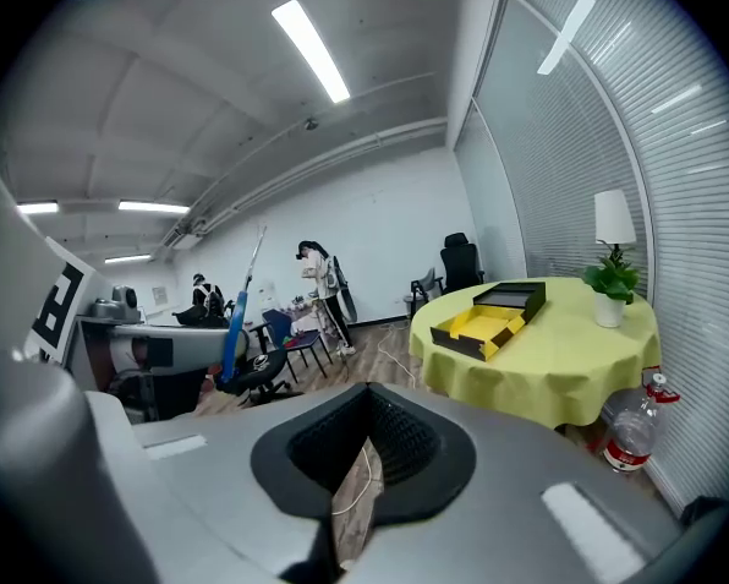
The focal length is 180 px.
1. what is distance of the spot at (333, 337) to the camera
around 2566 mm
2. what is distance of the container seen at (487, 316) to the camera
around 602 mm
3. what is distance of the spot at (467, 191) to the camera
around 2155 mm
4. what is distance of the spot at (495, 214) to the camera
around 1602 mm
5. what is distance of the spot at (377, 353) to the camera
around 2135 mm
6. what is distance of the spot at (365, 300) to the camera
around 3173 mm
